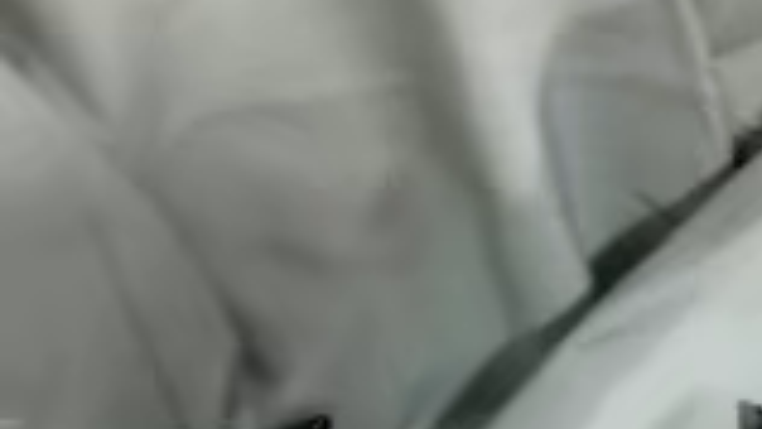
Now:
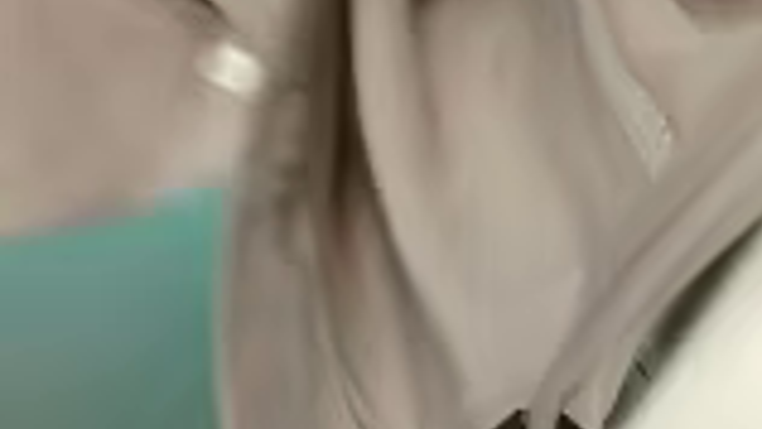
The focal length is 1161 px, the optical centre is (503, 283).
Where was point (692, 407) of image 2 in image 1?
out of view
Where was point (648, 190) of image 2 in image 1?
out of view
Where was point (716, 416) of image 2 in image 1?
out of view
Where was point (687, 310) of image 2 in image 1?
out of view
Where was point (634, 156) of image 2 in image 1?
out of view
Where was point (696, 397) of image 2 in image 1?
out of view
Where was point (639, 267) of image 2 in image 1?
out of view
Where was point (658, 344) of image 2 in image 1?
out of view
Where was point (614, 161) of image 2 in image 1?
out of view
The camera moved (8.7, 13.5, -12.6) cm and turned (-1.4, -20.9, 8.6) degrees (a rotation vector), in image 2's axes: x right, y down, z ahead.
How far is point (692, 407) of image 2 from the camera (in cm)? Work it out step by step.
In image 1: out of view, so can't triangulate
Depth ≈ 38.3 cm
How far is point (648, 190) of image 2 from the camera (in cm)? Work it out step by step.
In image 1: out of view, so can't triangulate
Depth ≈ 34.0 cm
